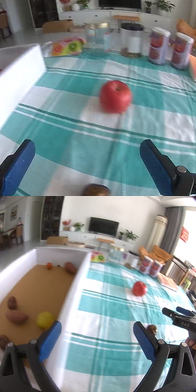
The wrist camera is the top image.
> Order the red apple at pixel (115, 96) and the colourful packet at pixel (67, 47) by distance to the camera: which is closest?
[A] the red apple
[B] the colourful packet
[A]
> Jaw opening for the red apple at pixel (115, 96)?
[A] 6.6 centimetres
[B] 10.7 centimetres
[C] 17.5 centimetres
[A]
